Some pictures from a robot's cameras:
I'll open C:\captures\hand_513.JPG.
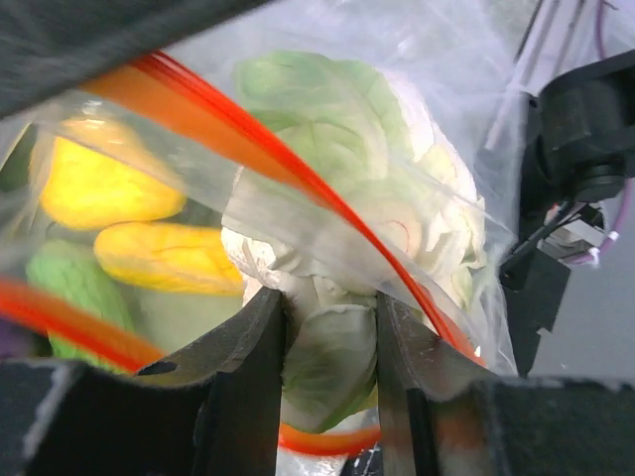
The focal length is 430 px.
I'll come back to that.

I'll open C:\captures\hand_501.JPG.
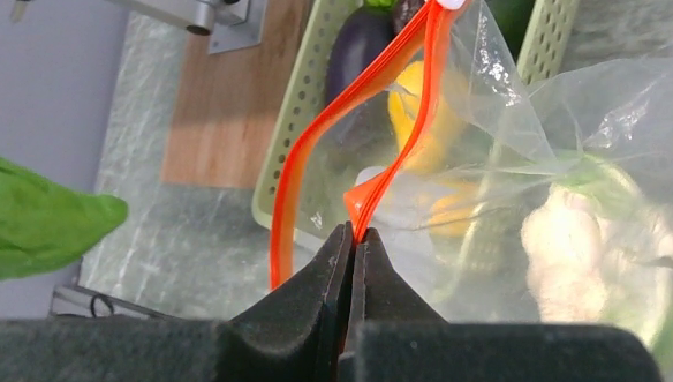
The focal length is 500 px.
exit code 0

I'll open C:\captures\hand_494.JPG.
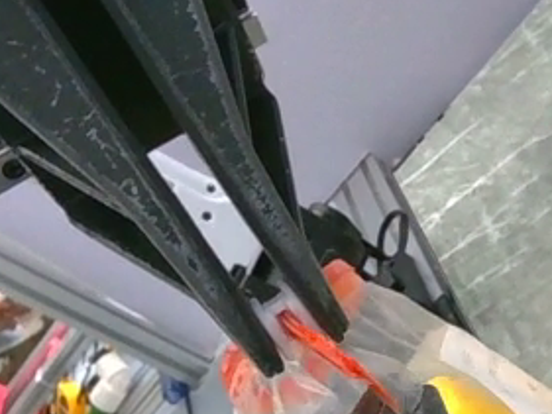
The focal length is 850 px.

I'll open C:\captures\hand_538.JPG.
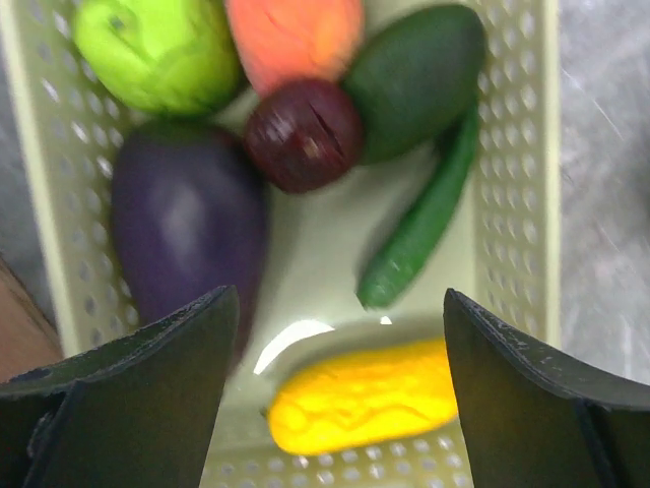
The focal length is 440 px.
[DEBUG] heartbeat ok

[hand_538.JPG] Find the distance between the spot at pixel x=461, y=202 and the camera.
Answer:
around 256 millimeters
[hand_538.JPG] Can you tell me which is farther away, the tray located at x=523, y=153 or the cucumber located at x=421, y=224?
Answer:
the cucumber
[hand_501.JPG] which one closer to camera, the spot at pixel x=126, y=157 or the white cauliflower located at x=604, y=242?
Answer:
the white cauliflower located at x=604, y=242
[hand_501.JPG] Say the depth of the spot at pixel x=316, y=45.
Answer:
around 450 millimeters
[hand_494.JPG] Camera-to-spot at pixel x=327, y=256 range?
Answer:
around 556 millimeters
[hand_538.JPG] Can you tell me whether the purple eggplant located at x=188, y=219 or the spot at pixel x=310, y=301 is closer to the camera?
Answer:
the purple eggplant located at x=188, y=219
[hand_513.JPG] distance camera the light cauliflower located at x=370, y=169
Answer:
around 131 millimeters
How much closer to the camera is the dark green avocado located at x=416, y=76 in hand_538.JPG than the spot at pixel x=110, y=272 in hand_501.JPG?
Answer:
563 millimeters
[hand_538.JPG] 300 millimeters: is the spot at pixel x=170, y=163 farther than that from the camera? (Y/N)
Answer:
N
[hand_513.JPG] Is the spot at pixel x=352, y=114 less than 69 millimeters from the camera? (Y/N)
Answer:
N
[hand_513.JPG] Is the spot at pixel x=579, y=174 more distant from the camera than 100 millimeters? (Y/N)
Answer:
Y
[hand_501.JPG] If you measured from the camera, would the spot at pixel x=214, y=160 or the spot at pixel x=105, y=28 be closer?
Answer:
the spot at pixel x=214, y=160
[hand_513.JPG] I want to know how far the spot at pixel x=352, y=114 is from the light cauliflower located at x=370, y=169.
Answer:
around 18 millimeters
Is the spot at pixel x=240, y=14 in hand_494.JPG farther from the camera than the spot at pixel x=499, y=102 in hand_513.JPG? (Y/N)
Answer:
N
